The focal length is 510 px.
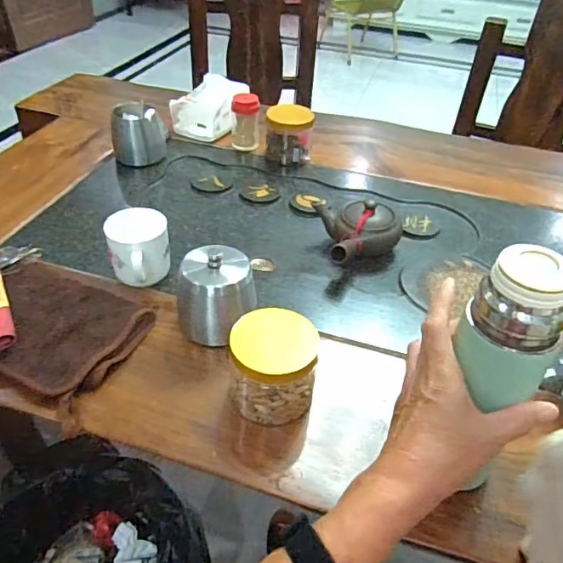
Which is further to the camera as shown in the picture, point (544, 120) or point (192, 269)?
point (544, 120)

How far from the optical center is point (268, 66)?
165.6 cm

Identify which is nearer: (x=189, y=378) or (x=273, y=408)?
(x=273, y=408)

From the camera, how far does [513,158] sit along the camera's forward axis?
941 millimetres

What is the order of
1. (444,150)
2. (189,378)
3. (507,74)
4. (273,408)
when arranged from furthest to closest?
(507,74)
(444,150)
(189,378)
(273,408)

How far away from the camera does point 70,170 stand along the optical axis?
0.840 metres

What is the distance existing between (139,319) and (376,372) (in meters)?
0.268

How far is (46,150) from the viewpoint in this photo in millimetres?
885

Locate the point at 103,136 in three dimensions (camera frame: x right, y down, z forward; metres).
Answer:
(-0.326, -0.265, 0.926)

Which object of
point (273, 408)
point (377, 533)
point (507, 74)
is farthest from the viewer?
point (507, 74)

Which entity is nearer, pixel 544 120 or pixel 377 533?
pixel 377 533

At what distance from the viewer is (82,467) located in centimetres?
82.9

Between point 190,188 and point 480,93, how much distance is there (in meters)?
1.034

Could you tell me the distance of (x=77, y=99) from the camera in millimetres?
1027

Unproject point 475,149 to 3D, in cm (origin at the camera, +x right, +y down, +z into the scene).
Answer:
(37.8, -25.7, 98.4)

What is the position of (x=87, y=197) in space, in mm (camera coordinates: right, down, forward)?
(-305, -131, 794)

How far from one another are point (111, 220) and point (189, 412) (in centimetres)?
25.4

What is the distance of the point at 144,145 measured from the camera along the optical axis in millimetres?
848

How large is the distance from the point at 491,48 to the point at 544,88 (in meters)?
0.179

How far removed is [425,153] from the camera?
0.956 meters

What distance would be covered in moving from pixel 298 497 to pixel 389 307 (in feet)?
0.910

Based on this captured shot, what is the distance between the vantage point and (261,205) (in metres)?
0.796

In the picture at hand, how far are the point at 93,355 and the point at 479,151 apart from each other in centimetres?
79.8
